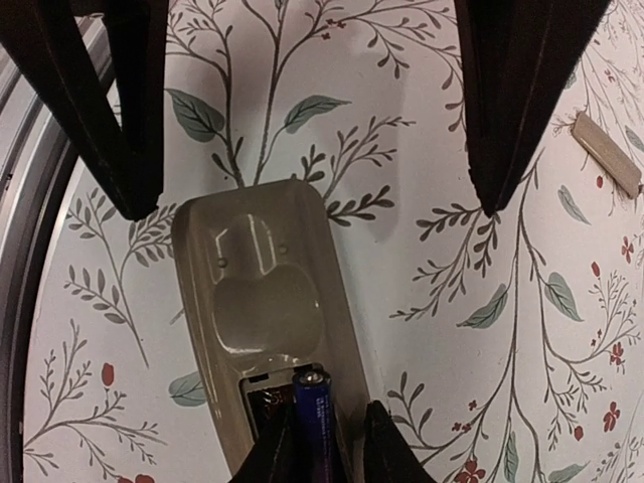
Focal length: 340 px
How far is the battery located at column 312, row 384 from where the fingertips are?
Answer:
0.019 meters
